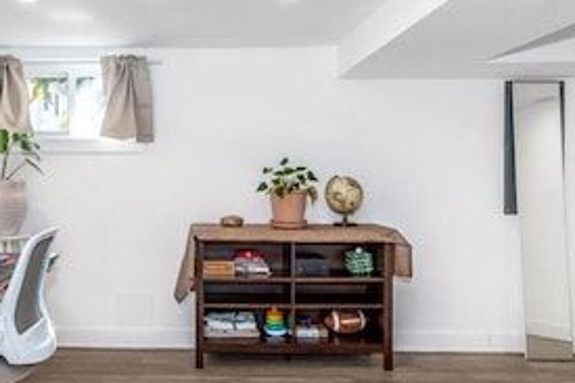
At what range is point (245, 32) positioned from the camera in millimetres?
3767

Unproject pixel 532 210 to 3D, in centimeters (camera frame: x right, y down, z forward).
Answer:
(162, 12, 447)

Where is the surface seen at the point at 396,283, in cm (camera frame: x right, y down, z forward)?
(72, 65, 442)

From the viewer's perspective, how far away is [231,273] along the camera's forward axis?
3904mm

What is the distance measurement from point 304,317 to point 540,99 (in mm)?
2222

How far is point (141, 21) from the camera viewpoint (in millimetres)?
3389

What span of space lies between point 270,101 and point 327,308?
1501 mm

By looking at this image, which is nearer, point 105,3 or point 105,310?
point 105,3

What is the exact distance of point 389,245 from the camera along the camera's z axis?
399cm

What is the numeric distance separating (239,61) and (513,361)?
2772mm

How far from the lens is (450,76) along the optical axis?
4.37 m

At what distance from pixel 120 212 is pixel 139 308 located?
710mm

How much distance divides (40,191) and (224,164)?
4.44ft

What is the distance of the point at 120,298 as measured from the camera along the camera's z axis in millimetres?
4112

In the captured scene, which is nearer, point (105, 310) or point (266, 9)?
point (266, 9)

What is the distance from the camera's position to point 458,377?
3940 millimetres

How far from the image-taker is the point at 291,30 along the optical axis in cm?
376

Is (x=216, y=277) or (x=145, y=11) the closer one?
(x=145, y=11)

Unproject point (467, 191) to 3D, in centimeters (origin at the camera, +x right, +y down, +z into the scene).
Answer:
(121, -1, 449)

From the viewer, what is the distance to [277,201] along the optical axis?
404cm

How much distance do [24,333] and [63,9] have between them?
6.03 feet
